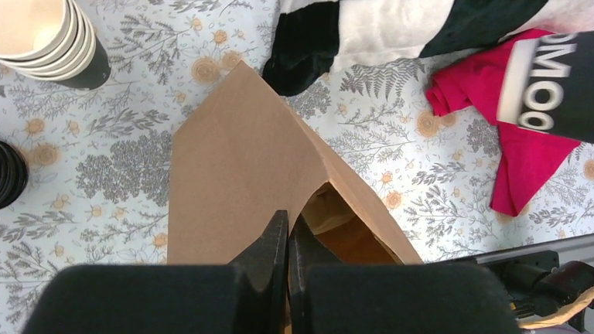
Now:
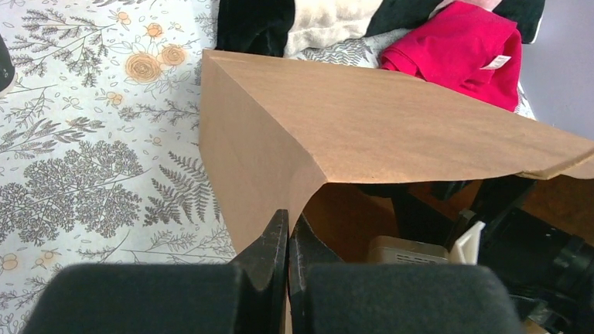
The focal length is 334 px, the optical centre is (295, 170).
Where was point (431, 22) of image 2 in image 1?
[500, 47]
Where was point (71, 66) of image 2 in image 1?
[151, 65]
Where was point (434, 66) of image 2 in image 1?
[485, 97]
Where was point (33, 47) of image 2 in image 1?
[126, 48]
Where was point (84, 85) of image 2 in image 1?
[159, 83]
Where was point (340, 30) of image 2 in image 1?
[390, 54]
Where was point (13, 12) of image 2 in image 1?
[115, 17]
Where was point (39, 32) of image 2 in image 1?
[131, 35]
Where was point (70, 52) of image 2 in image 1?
[151, 54]
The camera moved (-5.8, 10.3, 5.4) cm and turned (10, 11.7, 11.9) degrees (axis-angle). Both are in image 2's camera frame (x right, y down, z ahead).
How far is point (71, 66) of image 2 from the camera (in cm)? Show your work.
Match in image 1: (151, 65)
Lens distortion: small
Corrected for the turn = (151, 65) rotated by (-10, -11.7, -11.9) degrees = (53, 159)
Parallax in y = 159 - 66 = 93 px
Pixels from centre = 159 - 170 = -11 px
Depth = (focal length * move down - pixels from centre * move ahead) / parallax = (334 * 10.3 - (-11) * 5.4) / 93 = (3440.2 - (-59.4)) / 93 = 3499.6 / 93 = 37.6 cm
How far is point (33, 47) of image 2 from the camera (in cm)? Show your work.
Match in image 1: (126, 48)
Lens distortion: small
Corrected for the turn = (126, 48) rotated by (-10, -11.7, -11.9) degrees = (20, 146)
Parallax in y = 146 - 47 = 99 px
Pixels from centre = 146 - 170 = -24 px
Depth = (focal length * move down - pixels from centre * move ahead) / parallax = (334 * 10.3 - (-24) * 5.4) / 99 = (3440.2 - (-129.6)) / 99 = 3569.8 / 99 = 36.1 cm
